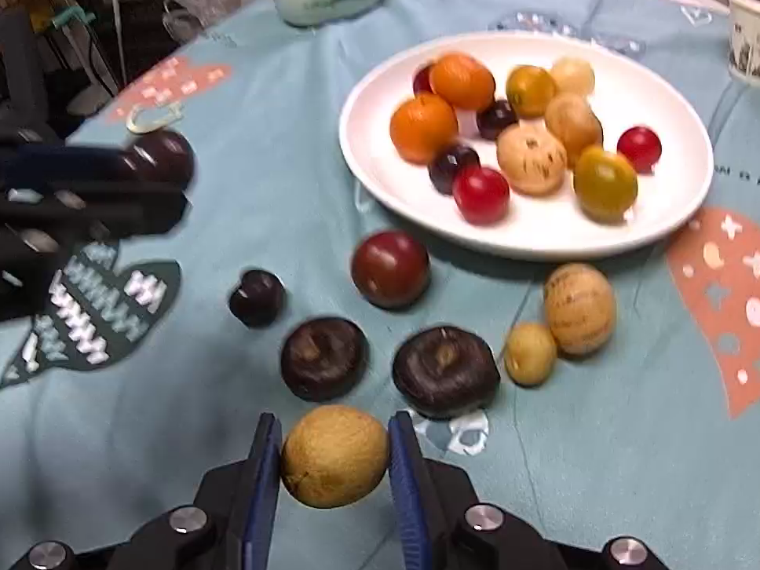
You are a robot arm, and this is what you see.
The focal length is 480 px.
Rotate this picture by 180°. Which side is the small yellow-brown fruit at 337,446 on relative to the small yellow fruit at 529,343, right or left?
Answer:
right
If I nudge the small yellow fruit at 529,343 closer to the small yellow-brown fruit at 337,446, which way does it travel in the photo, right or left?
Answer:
left
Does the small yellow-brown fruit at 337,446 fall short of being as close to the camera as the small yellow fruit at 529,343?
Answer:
no
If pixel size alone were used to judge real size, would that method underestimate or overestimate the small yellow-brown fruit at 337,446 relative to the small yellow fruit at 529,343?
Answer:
overestimate
